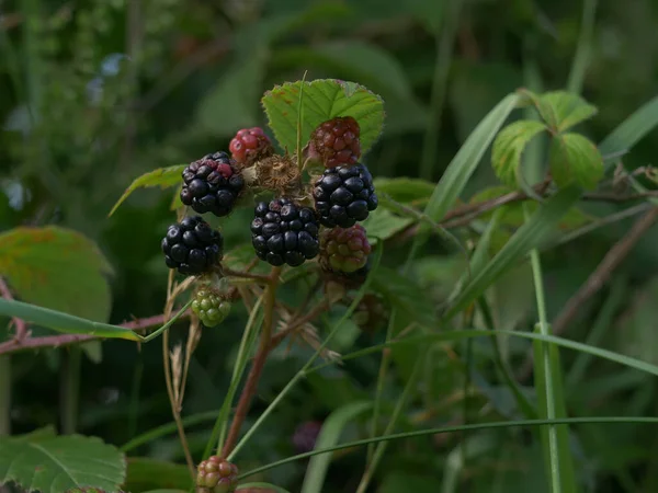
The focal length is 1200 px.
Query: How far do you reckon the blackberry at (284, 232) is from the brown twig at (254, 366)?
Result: about 2.0 inches
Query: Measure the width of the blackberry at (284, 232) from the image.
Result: about 0.8 inches
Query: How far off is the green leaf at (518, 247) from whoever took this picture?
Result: about 15.0 inches
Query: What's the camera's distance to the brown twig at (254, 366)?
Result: about 13.8 inches
